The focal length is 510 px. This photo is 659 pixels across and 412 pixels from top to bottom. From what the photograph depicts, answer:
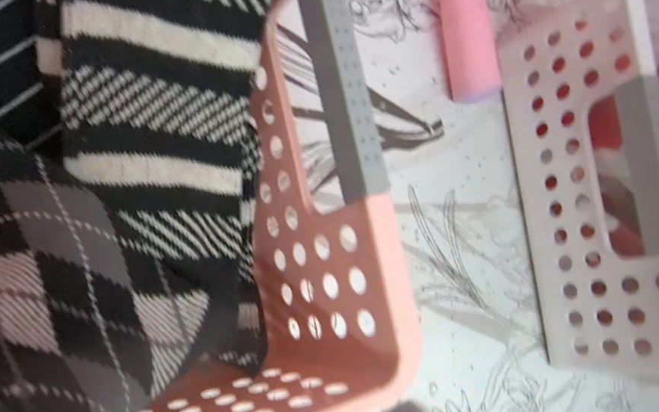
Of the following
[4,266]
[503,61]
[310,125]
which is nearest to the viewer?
[4,266]

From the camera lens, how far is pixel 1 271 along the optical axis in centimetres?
13.1

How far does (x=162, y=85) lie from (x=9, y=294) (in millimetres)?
89

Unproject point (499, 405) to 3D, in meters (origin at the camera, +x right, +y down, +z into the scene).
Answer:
(0.093, 0.109, 0.317)

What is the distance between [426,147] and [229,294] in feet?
0.56

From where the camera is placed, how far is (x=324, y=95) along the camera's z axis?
20.0 centimetres

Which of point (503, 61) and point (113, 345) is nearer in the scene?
point (113, 345)

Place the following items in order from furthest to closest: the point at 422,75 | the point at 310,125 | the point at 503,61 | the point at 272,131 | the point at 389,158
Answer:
the point at 503,61 > the point at 422,75 > the point at 389,158 > the point at 310,125 > the point at 272,131

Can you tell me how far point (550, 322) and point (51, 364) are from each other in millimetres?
298

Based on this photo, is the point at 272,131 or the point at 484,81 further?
the point at 484,81

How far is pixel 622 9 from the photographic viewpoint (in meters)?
0.30

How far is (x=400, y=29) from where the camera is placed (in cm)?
33.6

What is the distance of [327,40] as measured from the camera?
0.20 m

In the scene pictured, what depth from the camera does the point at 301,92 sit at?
0.29 meters

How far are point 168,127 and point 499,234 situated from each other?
0.755 feet

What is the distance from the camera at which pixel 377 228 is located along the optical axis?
0.614 ft

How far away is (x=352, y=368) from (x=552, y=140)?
0.20 meters

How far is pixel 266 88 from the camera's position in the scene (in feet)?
0.74

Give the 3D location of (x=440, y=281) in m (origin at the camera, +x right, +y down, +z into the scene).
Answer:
(0.058, 0.042, 0.313)

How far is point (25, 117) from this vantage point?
180mm

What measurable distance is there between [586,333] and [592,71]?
0.431 ft

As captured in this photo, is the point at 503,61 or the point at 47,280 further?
the point at 503,61

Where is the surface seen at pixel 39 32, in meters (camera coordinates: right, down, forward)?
(-0.102, -0.059, 0.168)
